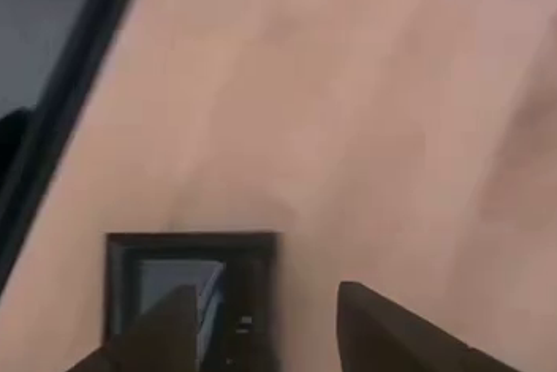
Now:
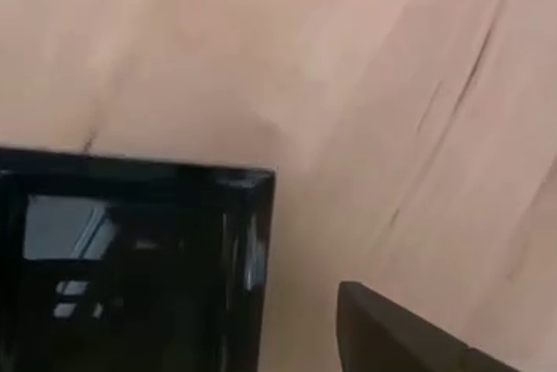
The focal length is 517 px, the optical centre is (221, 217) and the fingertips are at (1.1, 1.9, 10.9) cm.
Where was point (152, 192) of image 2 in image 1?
[210, 250]
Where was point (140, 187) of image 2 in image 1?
[203, 248]
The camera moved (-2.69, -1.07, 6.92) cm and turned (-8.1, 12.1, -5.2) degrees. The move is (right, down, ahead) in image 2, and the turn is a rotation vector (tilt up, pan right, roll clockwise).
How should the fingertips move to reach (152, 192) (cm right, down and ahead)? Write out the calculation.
Same point in image 1: (210, 250)
Lens distortion: small
Without the rotation = (210, 250) rotated by (8.1, -12.1, 5.2) degrees = (99, 170)
Disparity in x = 99 - 152 = -53 px
Pixels from centre = 99 - 221 = -122 px
Depth = (focal length * move right - pixels from centre * move ahead) / disparity = (517 * (-2.69) - (-122) * 6.92) / (-53) = (-1390.73 - (-844.24)) / (-53) = -546.49 / (-53) = 10.3 cm
Right of the camera = (x - centre x) * depth / focal length = (152 - 221) * 10.3 / 517 = -1.4 cm
Down from the camera = (y - centre y) * depth / focal length = (192 - 217) * 10.3 / 517 = -0.5 cm
Offset = (right, down, depth) - fingertips = (-1.4, -0.5, 10.3) - (1.1, 1.9, 10.9) = (-2.5, -2.4, -0.6) cm
Between the fingers? no
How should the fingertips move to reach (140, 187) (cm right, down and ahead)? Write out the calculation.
Same point in image 1: (203, 248)
Lens distortion: small
Without the rotation = (203, 248) rotated by (8.1, -12.1, 5.2) degrees = (92, 168)
Disparity in x = 92 - 140 = -48 px
Pixels from centre = 92 - 221 = -129 px
Depth = (focal length * move right - pixels from centre * move ahead) / disparity = (517 * (-2.69) - (-129) * 6.92) / (-48) = (-1390.73 - (-892.68)) / (-48) = -498.05 / (-48) = 10.4 cm
Right of the camera = (x - centre x) * depth / focal length = (140 - 221) * 10.4 / 517 = -1.6 cm
Down from the camera = (y - centre y) * depth / focal length = (187 - 217) * 10.4 / 517 = -0.6 cm
Offset = (right, down, depth) - fingertips = (-1.6, -0.6, 10.4) - (1.1, 1.9, 10.9) = (-2.7, -2.5, -0.5) cm
Between the fingers? no
